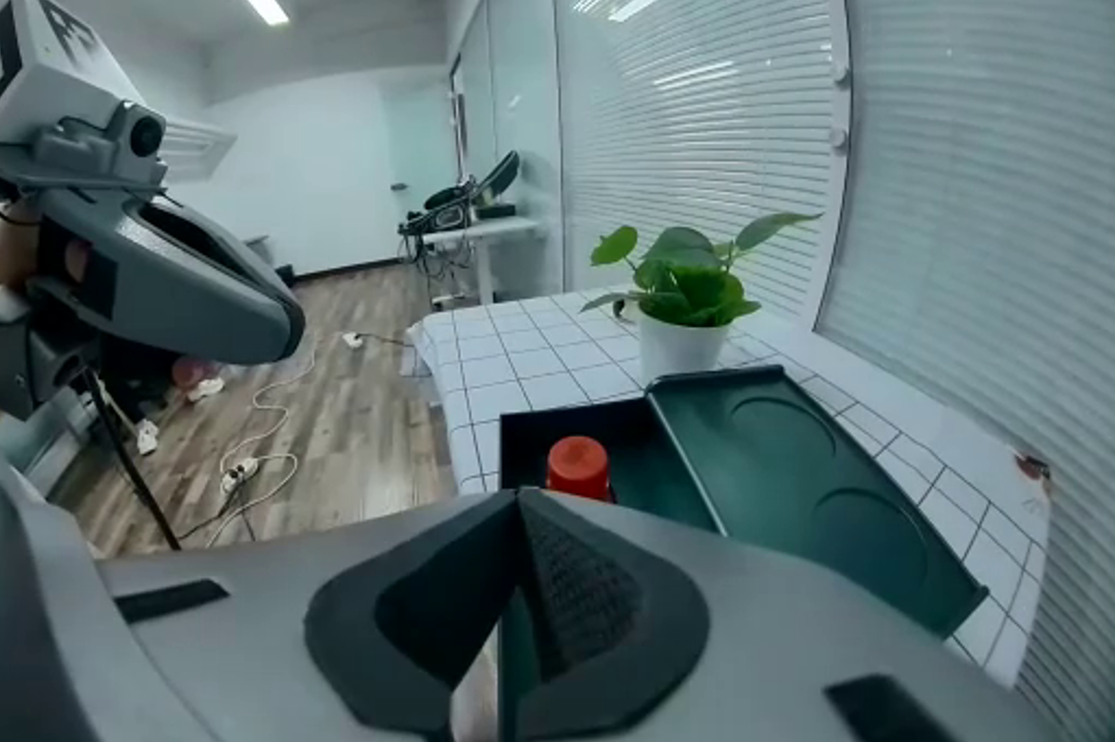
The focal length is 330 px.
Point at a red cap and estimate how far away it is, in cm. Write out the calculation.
Pixel: (574, 461)
Endpoints: (548, 468), (607, 468)
Apparent size = 607 - 548 = 59 px
Physical size ≈ 2.8 cm
Distance from the camera = focal length × physical size / apparent size = 330 × 2.8 / 59 = 15.7 cm
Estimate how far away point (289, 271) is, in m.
4.02
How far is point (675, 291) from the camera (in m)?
0.32
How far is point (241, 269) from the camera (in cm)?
10.5
